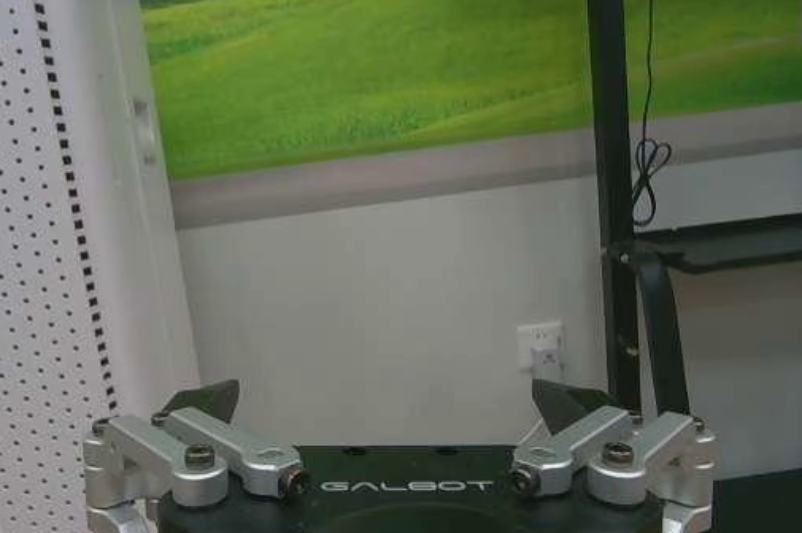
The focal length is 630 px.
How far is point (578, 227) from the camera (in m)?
1.124
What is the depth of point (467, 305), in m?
1.132
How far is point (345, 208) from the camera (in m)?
1.087
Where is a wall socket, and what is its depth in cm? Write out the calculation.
Pixel: (540, 341)
Endpoints: (520, 350), (562, 350)
Span in pixels = 562 - 520 = 42 px
Real span ≈ 7.6 cm
Depth = focal length · real span / span in pixels = 630 · 7.6 / 42 = 114.0 cm
